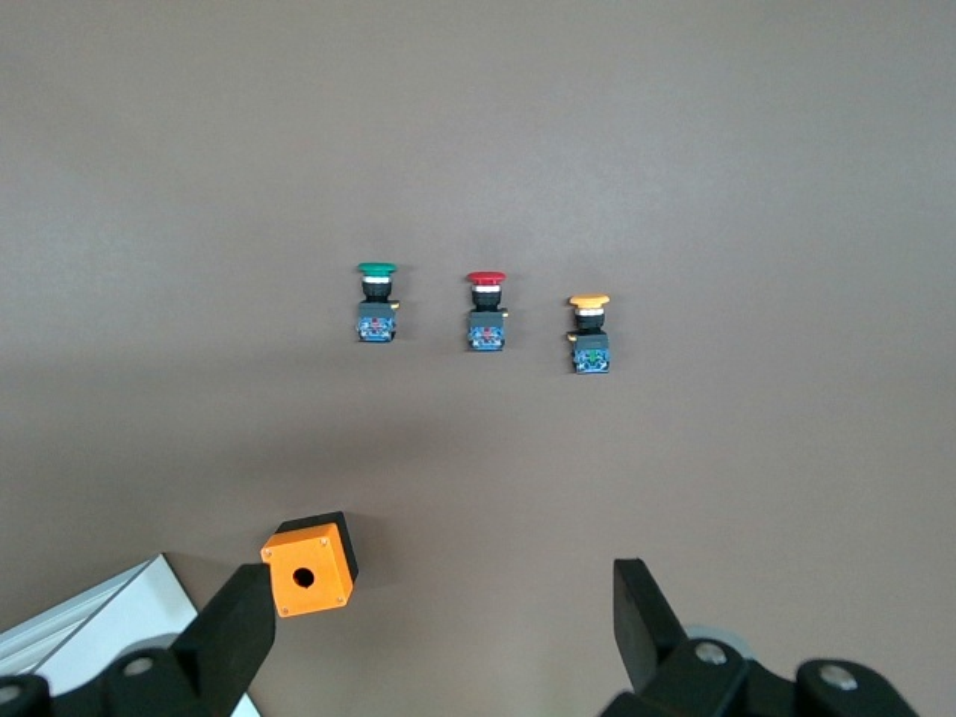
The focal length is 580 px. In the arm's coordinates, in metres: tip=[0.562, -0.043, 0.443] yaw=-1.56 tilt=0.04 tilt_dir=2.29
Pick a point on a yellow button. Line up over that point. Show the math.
Yellow button: pixel (589, 330)
Spot straight below the gripper: (480, 356)
Offset right in the image ≈ 0.111 m
Offset up in the image ≈ 0.028 m
Image right, in the arm's axes = (cos(yaw), sin(yaw)) = (cos(-1.56), sin(-1.56)) = (0.011, -1.000)
Image up, in the arm's axes = (-sin(yaw), cos(yaw)) = (1.000, 0.011)
Move = offset right × image right + offset up × image up = 0.111 × (0.011, -1.000) + 0.028 × (1.000, 0.011) = (0.029, -0.111) m
Goal = tip + move = (0.562, -0.043) + (0.029, -0.111) = (0.591, -0.154) m
Length of the move = √(0.029² + (-0.111)²) = 0.115 m
Lined up to begin with (within 0.02 m)? 0.115 ≥ 0.02, so no
